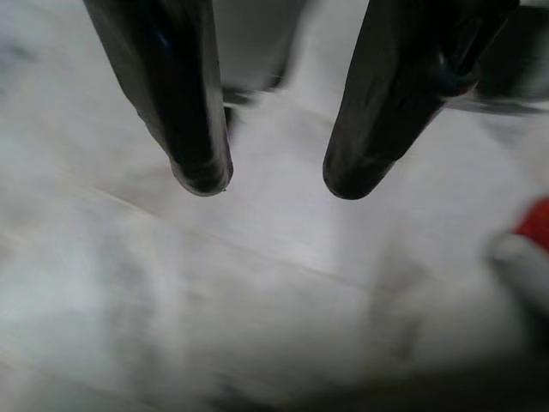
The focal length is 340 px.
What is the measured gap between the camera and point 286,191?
25.13 inches

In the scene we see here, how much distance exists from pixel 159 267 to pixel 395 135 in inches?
23.96

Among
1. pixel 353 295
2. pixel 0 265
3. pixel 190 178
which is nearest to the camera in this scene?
pixel 190 178

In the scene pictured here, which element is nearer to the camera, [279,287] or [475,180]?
[279,287]

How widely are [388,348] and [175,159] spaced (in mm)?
861

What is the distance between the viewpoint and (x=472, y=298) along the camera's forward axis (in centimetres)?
83.7

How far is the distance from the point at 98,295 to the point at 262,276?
0.294 metres

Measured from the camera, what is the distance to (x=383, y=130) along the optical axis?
2.64 inches

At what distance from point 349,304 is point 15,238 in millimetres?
644

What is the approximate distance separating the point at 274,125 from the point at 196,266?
0.965ft

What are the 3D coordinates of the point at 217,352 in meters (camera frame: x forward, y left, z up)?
(0.671, 0.120, -0.291)

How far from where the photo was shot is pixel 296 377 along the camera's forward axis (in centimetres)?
77.1

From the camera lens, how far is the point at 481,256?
32.15 inches

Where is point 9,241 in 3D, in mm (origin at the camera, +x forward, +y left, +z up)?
(571, 455, -62)

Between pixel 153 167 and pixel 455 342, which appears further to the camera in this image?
pixel 455 342

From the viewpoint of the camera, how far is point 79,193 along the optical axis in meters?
0.585

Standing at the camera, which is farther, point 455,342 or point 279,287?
point 455,342

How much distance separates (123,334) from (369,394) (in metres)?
0.582

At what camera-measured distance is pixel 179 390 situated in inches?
26.39

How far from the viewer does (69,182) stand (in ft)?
1.906

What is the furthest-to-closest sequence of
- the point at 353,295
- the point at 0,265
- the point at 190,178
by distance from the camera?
the point at 353,295, the point at 0,265, the point at 190,178

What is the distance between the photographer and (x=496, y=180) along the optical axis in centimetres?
80.3

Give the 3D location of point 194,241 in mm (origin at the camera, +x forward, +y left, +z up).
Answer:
(620, 153, -67)
